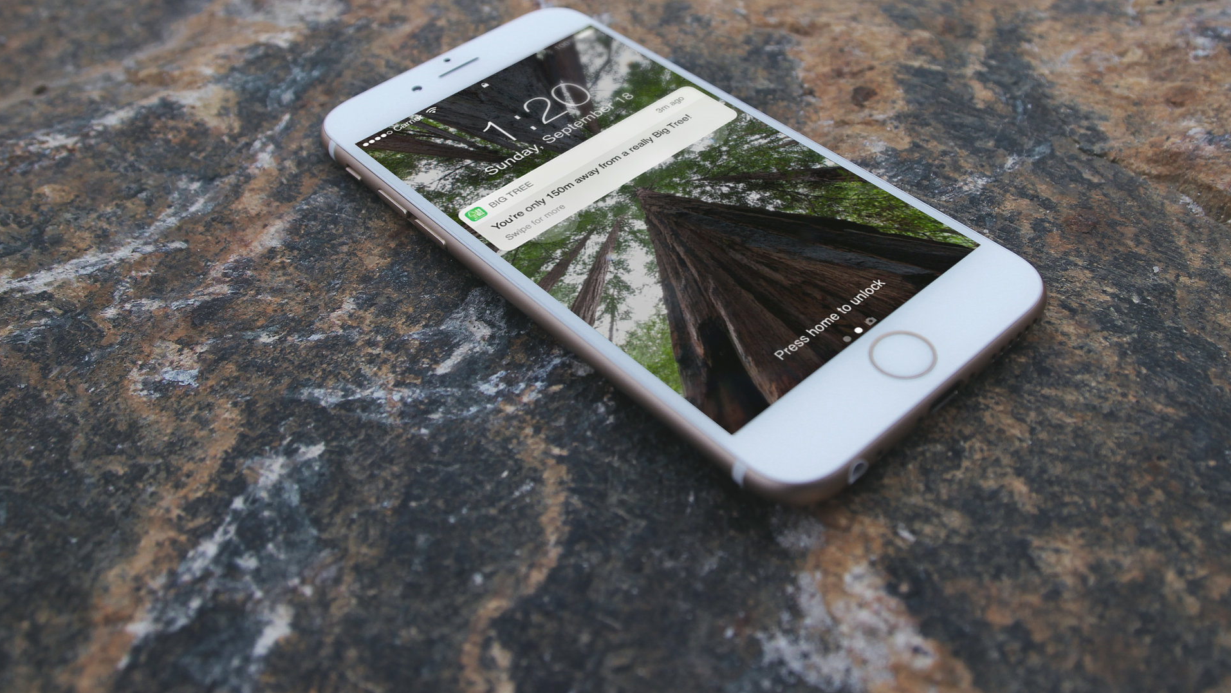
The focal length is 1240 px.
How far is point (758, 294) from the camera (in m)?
0.23
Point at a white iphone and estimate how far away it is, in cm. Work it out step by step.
Position in the image: (690, 246)
Endpoints: (376, 87), (960, 381)
Apparent size = sqrt((960 - 376)^2 + (381 - 87)^2) = 654 px
Actual size ≈ 12.5 cm
Distance = focal length * actual size / apparent size = 1240 * 12.5 / 654 = 23.7 cm
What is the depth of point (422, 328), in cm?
23.5
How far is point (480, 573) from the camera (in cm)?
19.8
